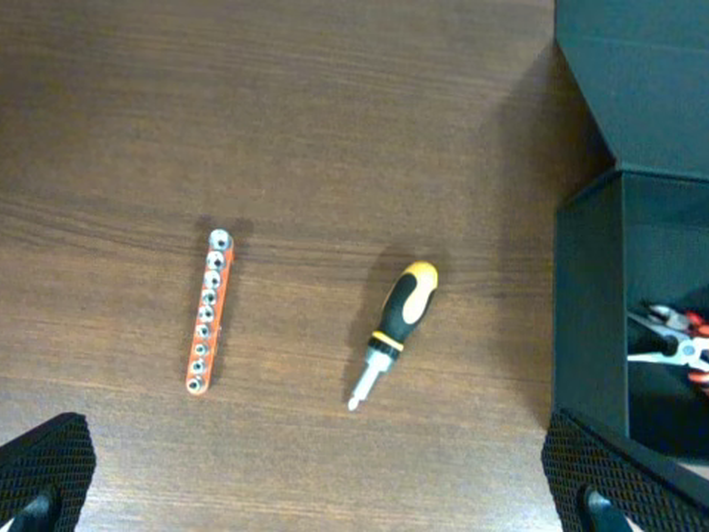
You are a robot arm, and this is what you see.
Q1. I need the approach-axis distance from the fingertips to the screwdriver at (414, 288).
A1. That'd be 232 mm.

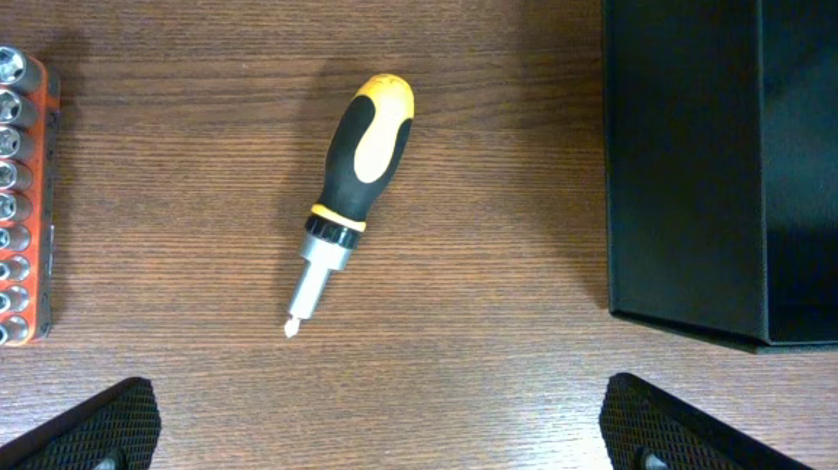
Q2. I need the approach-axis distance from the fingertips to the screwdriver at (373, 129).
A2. That'd be 119 mm.

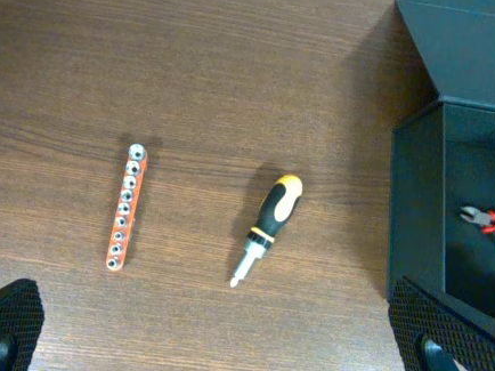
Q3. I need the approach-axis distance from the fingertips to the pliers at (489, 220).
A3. That'd be 245 mm.

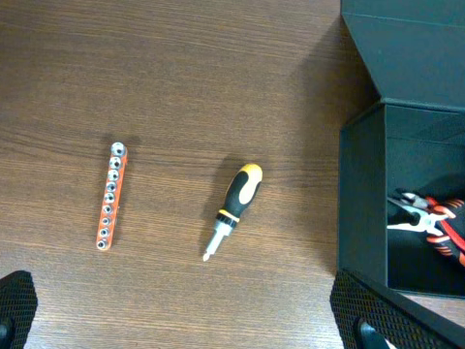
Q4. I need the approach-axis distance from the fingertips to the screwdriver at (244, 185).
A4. That'd be 231 mm.

